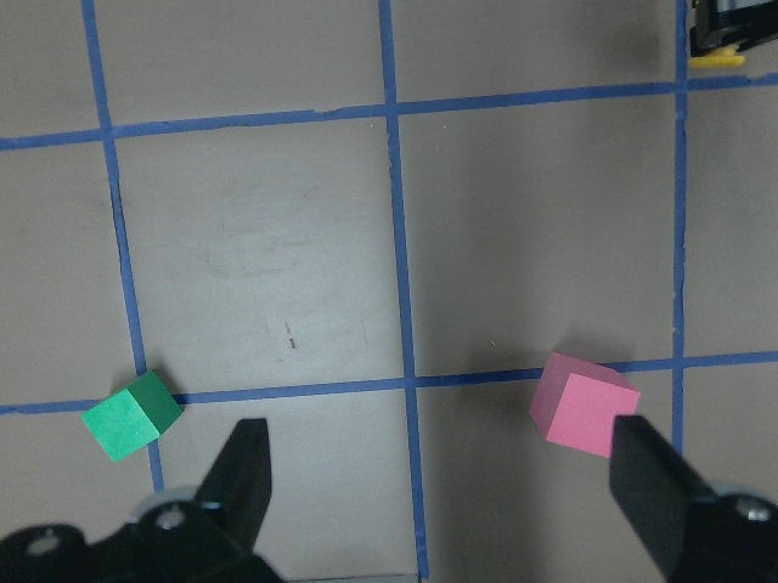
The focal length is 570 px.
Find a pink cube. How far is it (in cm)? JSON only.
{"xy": [579, 397], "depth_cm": 44.5}
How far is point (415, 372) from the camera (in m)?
0.506
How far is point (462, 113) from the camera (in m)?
0.469
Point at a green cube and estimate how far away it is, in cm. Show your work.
Pixel: (125, 422)
Opposite edges: (117, 392), (149, 441)
Size in pixels = √((149 − 117)² + (441 − 392)²) = 59 px
Real size ≈ 4.7 cm
Depth = focal length × real size / size in pixels = 570 × 4.7 / 59 = 45.4 cm
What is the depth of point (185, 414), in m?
0.514
